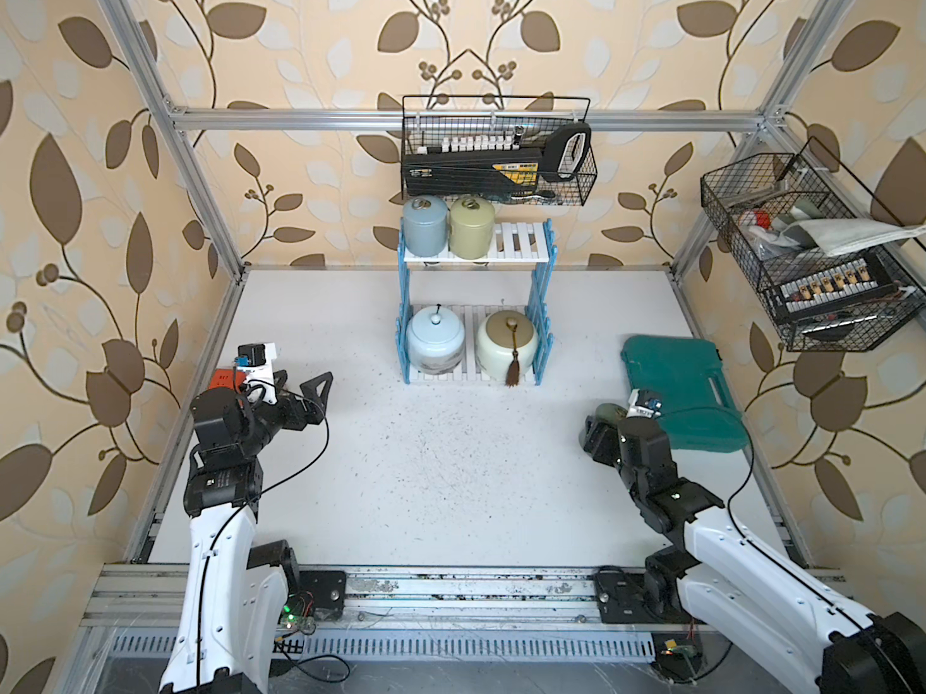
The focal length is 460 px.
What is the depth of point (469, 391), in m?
1.000
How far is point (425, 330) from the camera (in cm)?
94.5
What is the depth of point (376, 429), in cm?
94.9
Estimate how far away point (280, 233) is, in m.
1.185
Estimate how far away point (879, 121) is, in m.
0.703
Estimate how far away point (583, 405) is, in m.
0.973
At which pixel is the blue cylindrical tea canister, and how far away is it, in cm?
(426, 217), 81.2 cm
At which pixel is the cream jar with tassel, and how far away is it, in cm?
(506, 338), 93.7 cm
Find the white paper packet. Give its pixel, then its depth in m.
(834, 237), 0.651 m
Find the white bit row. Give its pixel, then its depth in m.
(482, 143), 0.844 m
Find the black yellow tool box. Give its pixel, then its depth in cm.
(490, 172), 84.0 cm
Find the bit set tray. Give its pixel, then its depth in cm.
(866, 277), 65.8 cm
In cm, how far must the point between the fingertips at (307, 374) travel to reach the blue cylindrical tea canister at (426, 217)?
33.9
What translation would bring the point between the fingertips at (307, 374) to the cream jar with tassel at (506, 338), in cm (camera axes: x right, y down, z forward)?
36.3, -5.4, 14.5
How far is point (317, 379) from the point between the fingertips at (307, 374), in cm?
7.1
